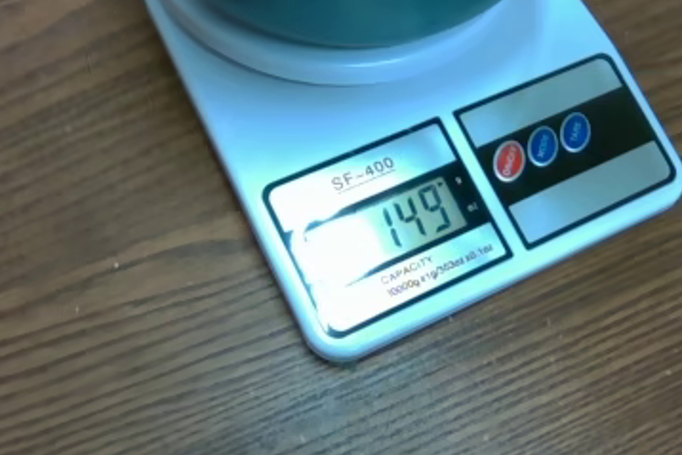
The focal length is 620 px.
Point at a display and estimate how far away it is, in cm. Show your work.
Position in the image: (387, 227)
Endpoints: (304, 267), (451, 196)
Apparent span = √((451 − 304)² + (267 − 196)²) = 163 px
True span ≈ 5.6 cm
Distance from the camera = focal length × true span ÷ apparent span = 620 × 5.6 ÷ 163 = 21.3 cm
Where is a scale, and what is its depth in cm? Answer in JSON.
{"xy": [442, 158], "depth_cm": 21.4}
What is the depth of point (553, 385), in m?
0.212
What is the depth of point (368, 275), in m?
0.201
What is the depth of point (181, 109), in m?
0.233
